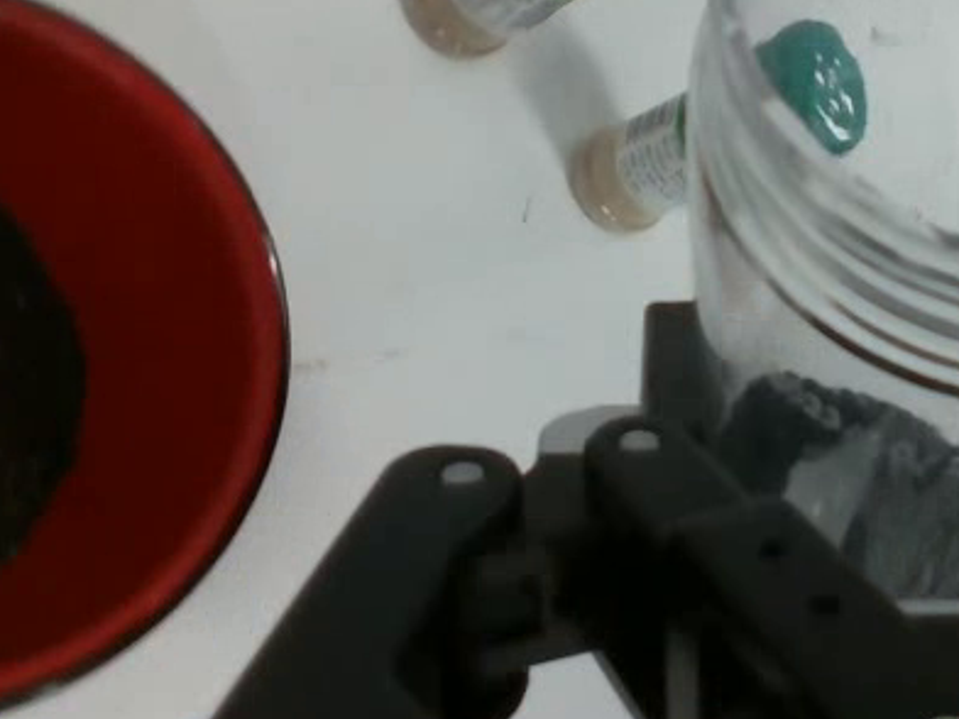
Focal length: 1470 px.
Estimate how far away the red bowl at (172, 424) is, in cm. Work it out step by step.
True span ≈ 13.7 cm
Edge pixels: (94, 30), (94, 666)
Span in pixels = 666 - 30 = 636 px
Distance from the camera = focal length * true span / span in pixels = 1470 * 13.7 / 636 = 31.7 cm
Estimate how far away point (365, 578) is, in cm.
12.1
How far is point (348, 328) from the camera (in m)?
0.42
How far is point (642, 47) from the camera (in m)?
0.53
